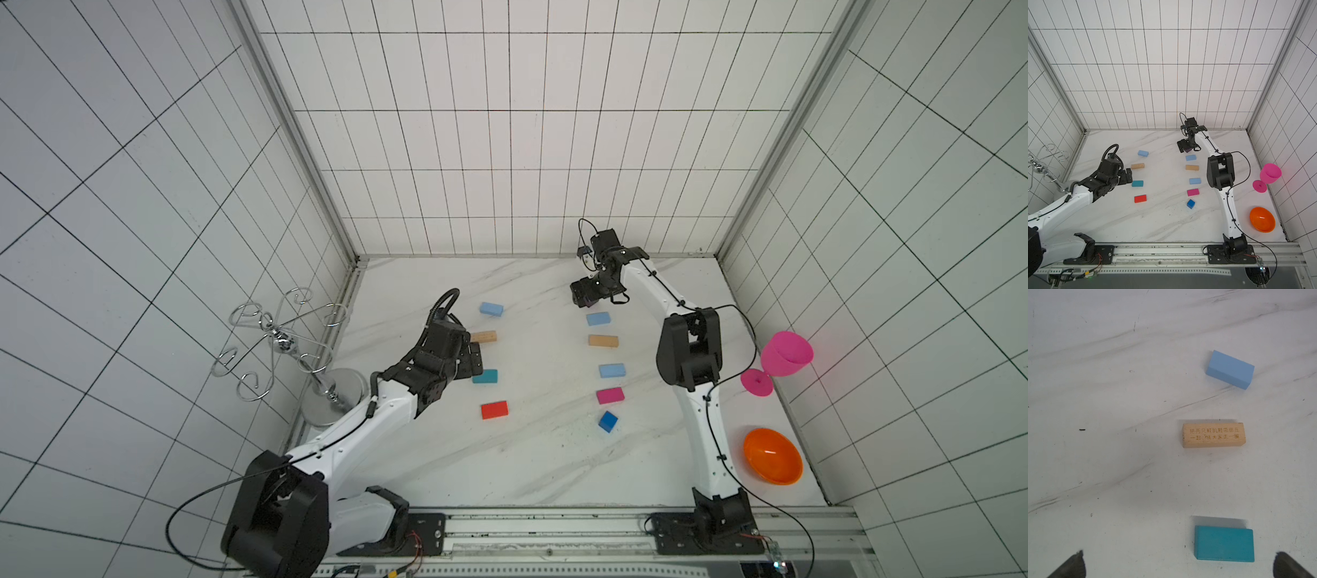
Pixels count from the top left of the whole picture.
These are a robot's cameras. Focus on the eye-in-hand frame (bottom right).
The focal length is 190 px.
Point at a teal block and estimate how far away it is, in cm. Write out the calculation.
Position in the image: (1224, 544)
Opposite edges: (1194, 542), (1253, 545)
Apparent span = √((1253 − 1194)² + (545 − 542)²) = 59 px
Physical span ≈ 6.2 cm
Distance from the camera = focal length × physical span ÷ apparent span = 190 × 6.2 ÷ 59 = 20.0 cm
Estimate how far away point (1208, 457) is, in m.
0.23
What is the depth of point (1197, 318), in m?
0.28
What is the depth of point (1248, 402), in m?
0.25
